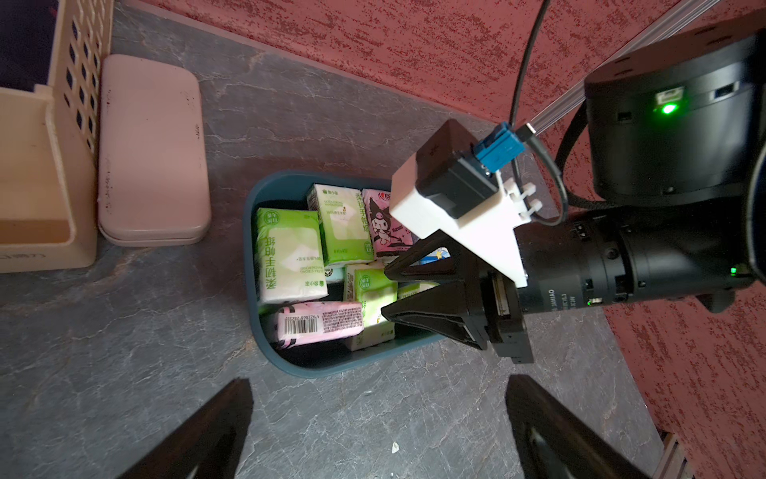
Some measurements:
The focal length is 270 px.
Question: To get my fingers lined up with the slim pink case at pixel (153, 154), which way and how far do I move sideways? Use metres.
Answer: That's 0.186 m left.

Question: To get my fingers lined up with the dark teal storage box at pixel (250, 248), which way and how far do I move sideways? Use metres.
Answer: That's 0.096 m left.

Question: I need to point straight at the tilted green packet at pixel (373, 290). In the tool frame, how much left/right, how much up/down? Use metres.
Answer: It's 0.006 m left and 0.068 m down in the gripper's frame.

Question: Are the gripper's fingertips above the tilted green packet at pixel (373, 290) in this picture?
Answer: No.

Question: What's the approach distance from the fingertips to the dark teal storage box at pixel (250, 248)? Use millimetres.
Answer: That'd be 113 mm.

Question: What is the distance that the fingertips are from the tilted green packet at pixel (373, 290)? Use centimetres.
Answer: Something like 15.8 cm.

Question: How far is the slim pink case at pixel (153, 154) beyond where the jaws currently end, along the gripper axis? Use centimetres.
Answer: 16.4 cm or so.

